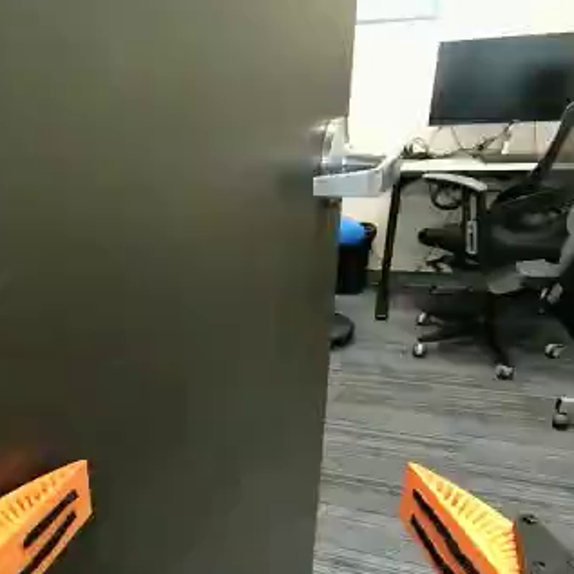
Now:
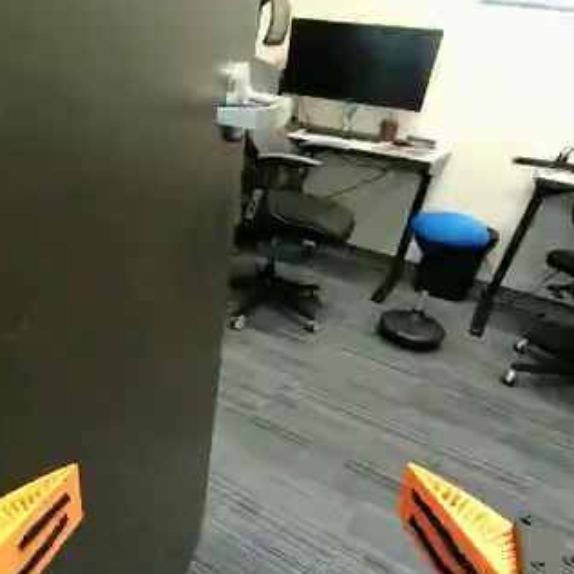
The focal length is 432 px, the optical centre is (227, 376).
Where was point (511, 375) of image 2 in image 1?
[420, 348]
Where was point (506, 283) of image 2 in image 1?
[394, 267]
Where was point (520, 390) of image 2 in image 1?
[430, 359]
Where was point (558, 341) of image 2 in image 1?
[450, 307]
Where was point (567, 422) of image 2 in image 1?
[476, 377]
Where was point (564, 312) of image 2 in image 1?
[448, 280]
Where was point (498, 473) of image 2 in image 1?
[432, 441]
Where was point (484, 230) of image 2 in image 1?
[360, 226]
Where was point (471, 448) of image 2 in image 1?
[403, 424]
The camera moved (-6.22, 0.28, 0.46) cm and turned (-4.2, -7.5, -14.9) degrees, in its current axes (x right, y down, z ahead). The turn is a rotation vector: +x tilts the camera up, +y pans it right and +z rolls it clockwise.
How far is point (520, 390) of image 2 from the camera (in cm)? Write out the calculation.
Match in image 1: (430, 359)
Lens distortion: small
With the camera's turn undone = (430, 359) rotated by (4.2, 7.5, 14.9) degrees = (505, 390)
Shift in x = 505 − 520 = -15 px
Pixels from centre = 505 − 227 = 278 px
Depth = (focal length × move right − pixels from centre × move ahead) ÷ shift = (432 × (-6.22) − 278 × 0.46) ÷ (-15) = (-2687.04 − 127.88) ÷ (-15) = -2814.92 ÷ (-15) = 187.7 cm
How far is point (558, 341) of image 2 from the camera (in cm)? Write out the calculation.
Match in image 1: (450, 307)
Lens distortion: small
With the camera's turn undone = (450, 307) rotated by (4.2, 7.5, 14.9) degrees = (545, 341)
Shift in x = 545 − 558 = -13 px
Pixels from centre = 545 − 227 = 318 px
Depth = (focal length × move right − pixels from centre × move ahead) ÷ shift = (432 × (-6.22) − 318 × 0.46) ÷ (-13) = (-2687.04 − 146.28) ÷ (-13) = -2833.32 ÷ (-13) = 217.9 cm
